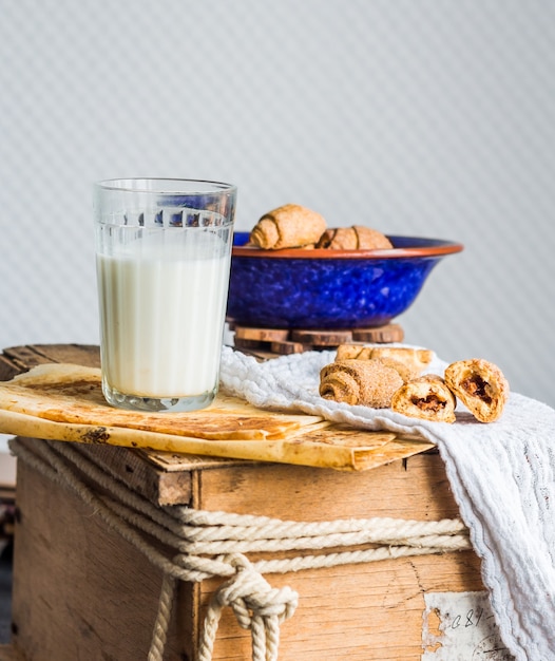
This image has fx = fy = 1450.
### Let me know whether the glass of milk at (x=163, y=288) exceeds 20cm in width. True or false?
False

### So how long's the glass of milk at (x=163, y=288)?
12.9cm

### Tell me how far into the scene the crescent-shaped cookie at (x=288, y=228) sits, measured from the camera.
101.8cm

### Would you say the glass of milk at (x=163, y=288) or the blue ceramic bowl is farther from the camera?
The blue ceramic bowl

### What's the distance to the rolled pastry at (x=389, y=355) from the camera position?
90.8cm

